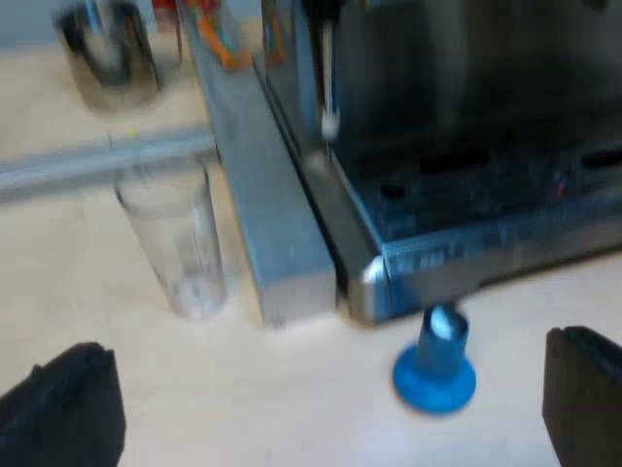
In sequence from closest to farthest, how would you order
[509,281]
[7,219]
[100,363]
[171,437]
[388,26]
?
[100,363] → [171,437] → [388,26] → [509,281] → [7,219]

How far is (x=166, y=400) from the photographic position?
1.223 feet

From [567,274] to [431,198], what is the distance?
118mm

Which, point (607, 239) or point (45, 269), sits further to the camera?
point (45, 269)

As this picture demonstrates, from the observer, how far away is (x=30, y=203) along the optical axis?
499 mm

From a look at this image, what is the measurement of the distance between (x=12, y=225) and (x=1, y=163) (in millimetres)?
57

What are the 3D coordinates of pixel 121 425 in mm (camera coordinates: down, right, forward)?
(36, -40, 120)

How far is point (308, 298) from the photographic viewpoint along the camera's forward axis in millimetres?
389

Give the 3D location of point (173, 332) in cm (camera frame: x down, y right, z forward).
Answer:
(5.8, -10.0, 40.8)

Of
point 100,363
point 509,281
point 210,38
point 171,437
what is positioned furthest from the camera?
point 210,38

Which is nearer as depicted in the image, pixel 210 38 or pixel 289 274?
pixel 289 274

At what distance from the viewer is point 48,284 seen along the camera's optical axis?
0.441 m

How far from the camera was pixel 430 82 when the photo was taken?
0.435m

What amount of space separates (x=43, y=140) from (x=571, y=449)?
1.839ft

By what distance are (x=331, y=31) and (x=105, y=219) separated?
9.59 inches

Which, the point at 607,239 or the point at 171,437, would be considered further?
the point at 607,239

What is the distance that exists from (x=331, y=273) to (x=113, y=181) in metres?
0.238

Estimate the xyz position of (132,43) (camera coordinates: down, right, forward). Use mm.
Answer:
(-190, -173, 552)

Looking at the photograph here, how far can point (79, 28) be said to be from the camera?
527mm

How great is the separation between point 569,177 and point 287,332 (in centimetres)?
22.7

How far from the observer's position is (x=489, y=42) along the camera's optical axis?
42.7cm

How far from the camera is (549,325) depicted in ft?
1.322

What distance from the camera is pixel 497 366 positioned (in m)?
0.382
